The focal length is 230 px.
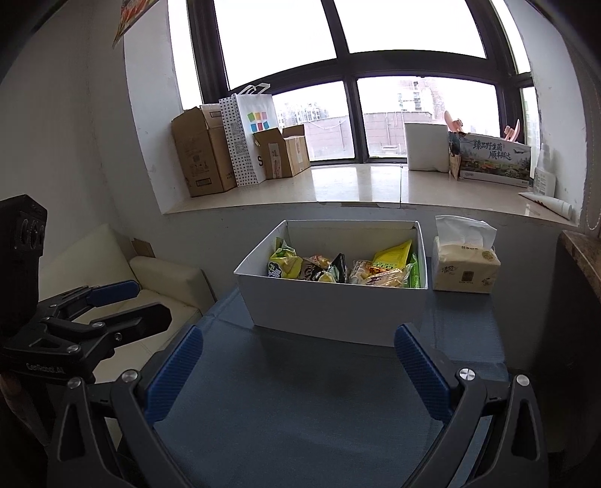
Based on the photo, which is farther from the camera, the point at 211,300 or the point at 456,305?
the point at 211,300

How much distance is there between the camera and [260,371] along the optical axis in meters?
0.328

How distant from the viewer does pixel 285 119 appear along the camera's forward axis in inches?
39.47

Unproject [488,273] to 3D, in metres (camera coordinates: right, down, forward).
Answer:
(0.358, 0.025, 0.320)

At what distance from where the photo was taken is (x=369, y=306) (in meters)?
0.290

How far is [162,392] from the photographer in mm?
67

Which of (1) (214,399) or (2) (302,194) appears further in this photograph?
(2) (302,194)

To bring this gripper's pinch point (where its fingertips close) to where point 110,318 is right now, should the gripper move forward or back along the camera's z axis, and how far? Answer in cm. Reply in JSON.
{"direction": "back", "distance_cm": 3.3}

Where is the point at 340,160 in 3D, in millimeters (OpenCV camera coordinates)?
(207, -467, 1005)

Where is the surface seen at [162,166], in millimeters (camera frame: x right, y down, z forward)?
(-587, -407, 830)

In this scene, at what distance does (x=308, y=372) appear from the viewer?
31.4 cm

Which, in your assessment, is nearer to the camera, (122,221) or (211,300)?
(211,300)

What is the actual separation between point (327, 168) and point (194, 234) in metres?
0.615

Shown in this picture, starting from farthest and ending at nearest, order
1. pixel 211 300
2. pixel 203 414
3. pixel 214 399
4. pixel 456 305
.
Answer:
pixel 211 300 > pixel 456 305 > pixel 214 399 > pixel 203 414

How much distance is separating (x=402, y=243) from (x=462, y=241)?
0.126 meters

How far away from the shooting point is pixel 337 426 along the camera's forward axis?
9.13 inches

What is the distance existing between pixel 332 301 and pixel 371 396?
0.144 meters

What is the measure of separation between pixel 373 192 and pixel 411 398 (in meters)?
0.480

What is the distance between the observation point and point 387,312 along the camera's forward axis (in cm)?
28.4

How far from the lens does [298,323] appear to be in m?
0.364

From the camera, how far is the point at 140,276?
111.1 centimetres

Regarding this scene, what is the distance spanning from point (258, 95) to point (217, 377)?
1.058 meters

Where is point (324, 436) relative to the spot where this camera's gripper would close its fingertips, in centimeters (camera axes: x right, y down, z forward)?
(3.3, 18.2, 9.4)

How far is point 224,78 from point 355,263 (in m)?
1.257

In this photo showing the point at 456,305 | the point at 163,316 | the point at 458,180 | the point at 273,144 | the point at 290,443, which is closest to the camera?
the point at 163,316

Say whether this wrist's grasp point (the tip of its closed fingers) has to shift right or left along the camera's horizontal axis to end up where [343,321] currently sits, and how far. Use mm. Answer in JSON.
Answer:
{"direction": "right", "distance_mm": 66}

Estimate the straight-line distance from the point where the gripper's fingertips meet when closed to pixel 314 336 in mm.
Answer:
256
